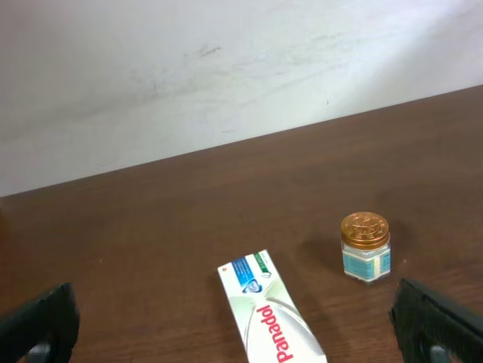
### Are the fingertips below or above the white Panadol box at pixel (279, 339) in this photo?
Above

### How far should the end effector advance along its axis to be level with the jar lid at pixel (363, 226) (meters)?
Approx. 0.163 m

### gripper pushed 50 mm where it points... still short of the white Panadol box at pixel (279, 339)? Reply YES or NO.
YES

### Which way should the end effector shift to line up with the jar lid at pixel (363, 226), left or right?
Right

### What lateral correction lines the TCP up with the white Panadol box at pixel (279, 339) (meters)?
Right 0.030 m

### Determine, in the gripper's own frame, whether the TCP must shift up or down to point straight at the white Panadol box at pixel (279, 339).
Down

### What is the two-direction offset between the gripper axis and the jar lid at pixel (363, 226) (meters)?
Right 0.108 m, down 0.084 m

